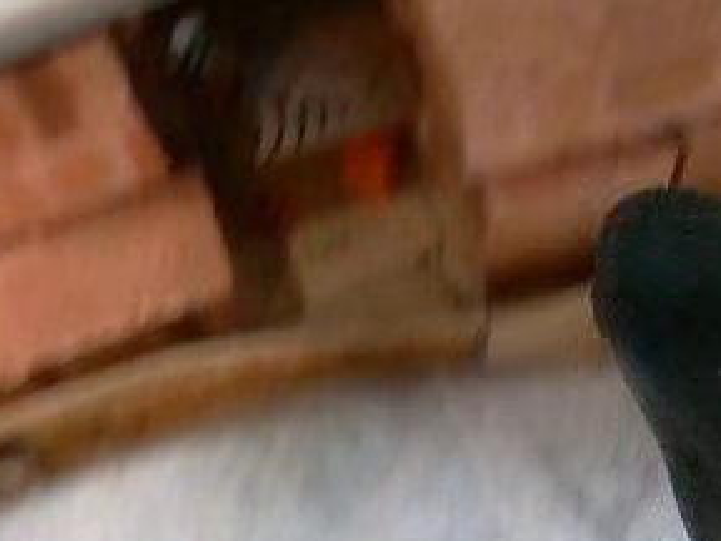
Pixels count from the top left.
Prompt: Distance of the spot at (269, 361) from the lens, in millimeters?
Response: The spot at (269, 361) sits about 566mm away.

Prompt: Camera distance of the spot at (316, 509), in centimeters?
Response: Around 55.4cm.

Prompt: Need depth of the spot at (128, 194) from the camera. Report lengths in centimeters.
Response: I'd estimate 59.2cm.

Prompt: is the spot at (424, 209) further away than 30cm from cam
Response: Yes.

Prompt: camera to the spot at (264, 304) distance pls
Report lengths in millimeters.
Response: Roughly 615mm from the viewpoint.

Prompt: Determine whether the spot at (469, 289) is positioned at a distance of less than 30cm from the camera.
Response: No.

